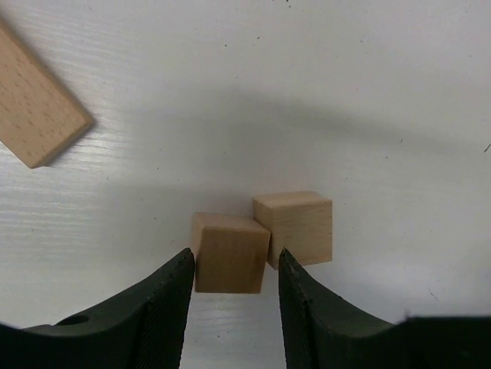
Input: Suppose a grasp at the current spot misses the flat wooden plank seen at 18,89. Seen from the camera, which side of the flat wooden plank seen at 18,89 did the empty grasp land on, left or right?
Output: right
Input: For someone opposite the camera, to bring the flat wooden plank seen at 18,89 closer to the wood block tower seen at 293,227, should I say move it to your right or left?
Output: left
